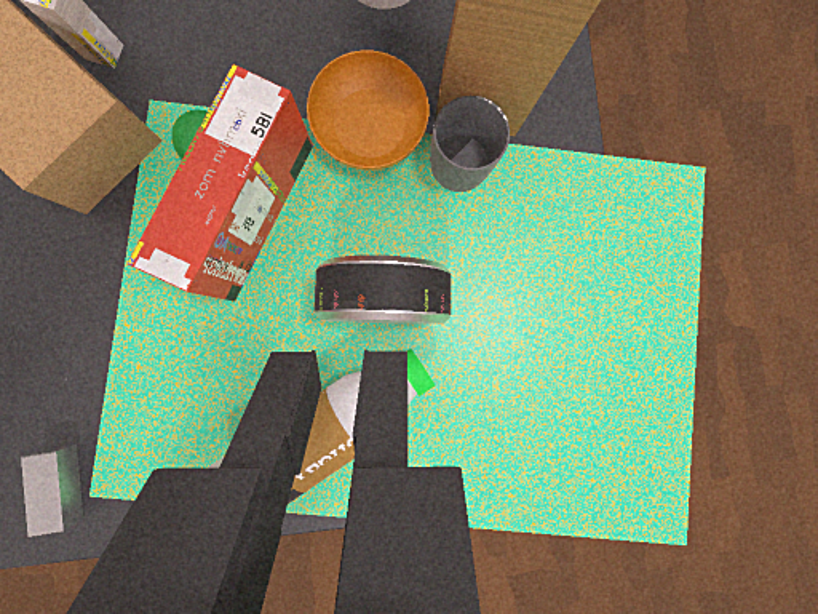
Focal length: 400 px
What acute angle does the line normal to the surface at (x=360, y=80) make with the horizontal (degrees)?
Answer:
58 degrees
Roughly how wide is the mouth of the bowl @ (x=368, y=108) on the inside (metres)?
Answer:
0.08 m
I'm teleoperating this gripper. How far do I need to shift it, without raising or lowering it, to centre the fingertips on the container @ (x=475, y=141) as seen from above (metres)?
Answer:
0.16 m
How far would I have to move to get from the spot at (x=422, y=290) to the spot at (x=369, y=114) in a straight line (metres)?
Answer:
0.16 m
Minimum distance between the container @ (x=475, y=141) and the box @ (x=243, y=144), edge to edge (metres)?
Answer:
0.09 m
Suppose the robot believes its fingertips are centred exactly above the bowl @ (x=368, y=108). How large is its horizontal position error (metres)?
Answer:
0.17 m
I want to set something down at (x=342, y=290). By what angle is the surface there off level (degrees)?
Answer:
31 degrees
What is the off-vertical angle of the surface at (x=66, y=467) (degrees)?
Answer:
0 degrees
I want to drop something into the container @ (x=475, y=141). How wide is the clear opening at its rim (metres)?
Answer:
0.05 m
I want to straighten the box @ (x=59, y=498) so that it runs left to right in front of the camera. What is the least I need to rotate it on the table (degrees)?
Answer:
82 degrees
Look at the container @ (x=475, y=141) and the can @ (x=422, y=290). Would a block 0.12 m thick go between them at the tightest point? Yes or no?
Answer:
no
